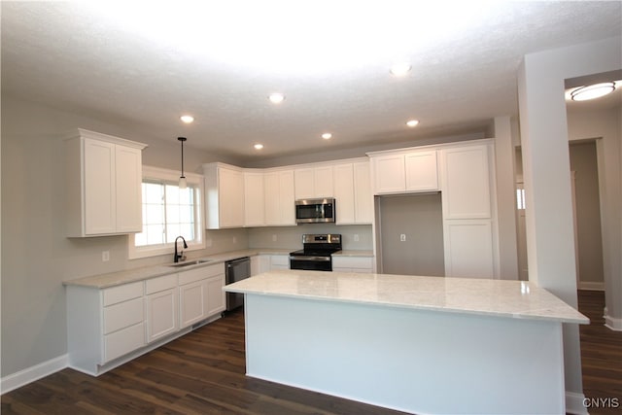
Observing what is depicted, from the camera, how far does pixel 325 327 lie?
2365mm

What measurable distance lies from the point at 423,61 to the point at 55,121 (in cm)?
347

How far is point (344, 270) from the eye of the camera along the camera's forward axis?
4371 mm

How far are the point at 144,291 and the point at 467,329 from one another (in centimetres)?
307

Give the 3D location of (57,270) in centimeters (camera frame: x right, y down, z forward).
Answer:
(-249, 62, 289)

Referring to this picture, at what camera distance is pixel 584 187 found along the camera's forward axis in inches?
205

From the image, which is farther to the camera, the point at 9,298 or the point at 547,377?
the point at 9,298

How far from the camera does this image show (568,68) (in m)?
2.10

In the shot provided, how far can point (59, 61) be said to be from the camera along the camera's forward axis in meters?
2.05

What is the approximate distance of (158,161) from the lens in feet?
13.2

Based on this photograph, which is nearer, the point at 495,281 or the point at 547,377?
the point at 547,377

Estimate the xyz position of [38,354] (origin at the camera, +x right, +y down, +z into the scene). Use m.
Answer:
(-2.54, 1.37, 2.73)

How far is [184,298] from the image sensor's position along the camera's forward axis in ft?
11.9

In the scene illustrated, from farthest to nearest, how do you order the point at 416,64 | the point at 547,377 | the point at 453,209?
1. the point at 453,209
2. the point at 416,64
3. the point at 547,377

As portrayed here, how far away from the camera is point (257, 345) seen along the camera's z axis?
262 cm

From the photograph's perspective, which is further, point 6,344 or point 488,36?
point 6,344

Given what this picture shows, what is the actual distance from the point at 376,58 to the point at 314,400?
2.63 metres

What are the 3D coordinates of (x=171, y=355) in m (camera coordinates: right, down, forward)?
(-1.49, 1.58, 3.13)

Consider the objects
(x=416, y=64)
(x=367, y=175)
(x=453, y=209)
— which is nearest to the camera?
(x=416, y=64)

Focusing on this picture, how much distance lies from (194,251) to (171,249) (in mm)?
386

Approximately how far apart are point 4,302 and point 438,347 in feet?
11.7

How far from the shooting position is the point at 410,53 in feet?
6.87

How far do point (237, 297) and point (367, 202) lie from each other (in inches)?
98.9
